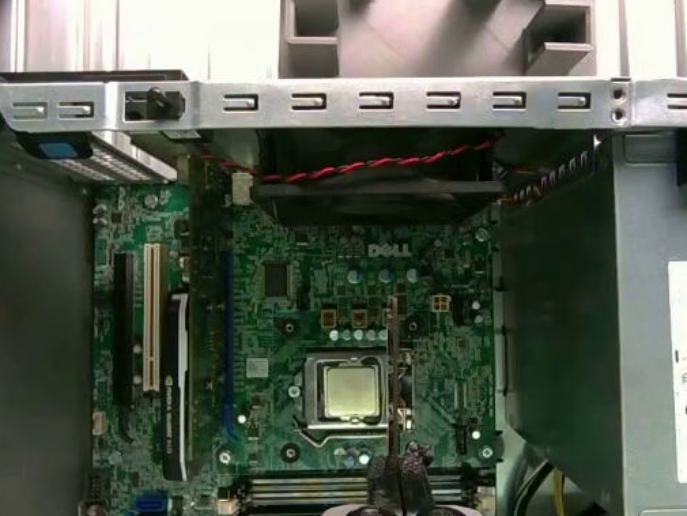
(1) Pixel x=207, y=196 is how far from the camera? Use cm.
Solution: around 28.9 cm
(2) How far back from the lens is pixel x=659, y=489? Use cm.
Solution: around 18.2 cm
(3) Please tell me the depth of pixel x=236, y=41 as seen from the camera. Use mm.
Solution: around 356 mm
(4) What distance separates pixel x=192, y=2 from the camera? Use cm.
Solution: around 35.8 cm
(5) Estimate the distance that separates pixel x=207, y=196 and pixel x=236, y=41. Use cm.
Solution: around 12.8 cm
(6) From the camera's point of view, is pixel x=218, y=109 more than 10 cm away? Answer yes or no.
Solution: yes
